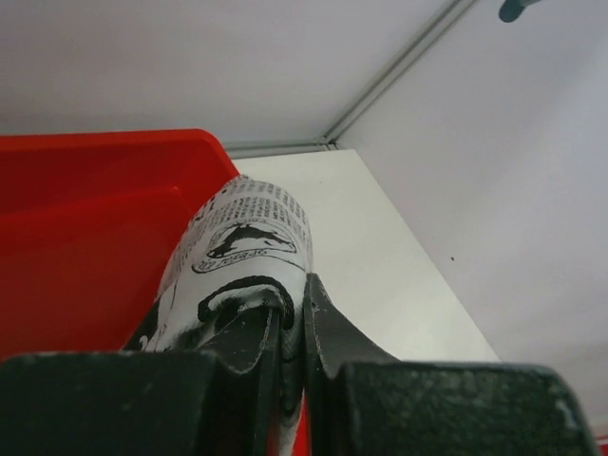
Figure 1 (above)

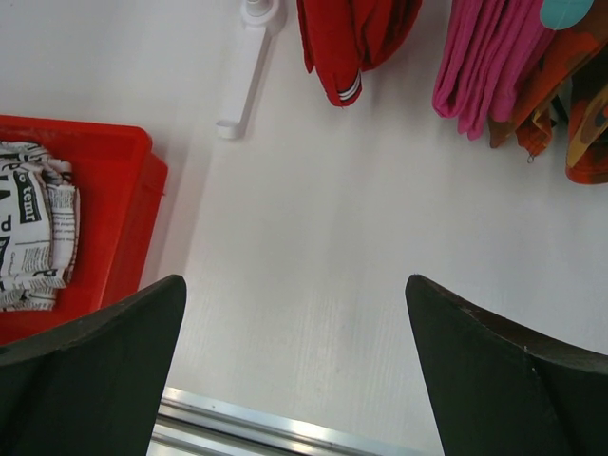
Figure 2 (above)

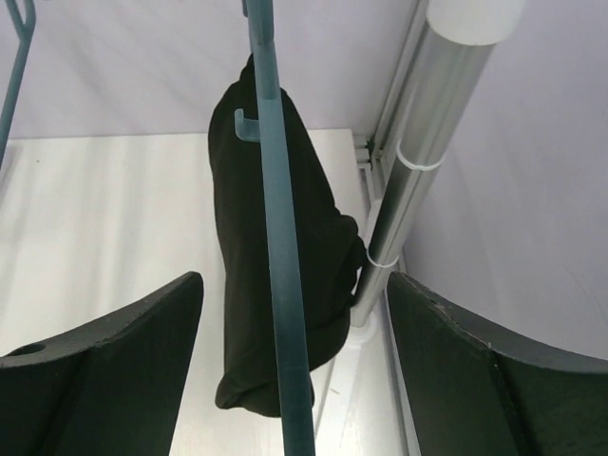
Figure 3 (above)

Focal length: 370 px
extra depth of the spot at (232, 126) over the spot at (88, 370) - 194 mm
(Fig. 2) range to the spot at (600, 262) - 368 mm
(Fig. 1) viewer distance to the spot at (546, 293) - 618 mm
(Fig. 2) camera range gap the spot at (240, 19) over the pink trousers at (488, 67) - 249 mm
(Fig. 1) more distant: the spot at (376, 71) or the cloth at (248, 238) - The spot at (376, 71)
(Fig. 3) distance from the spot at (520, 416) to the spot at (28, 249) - 638 mm
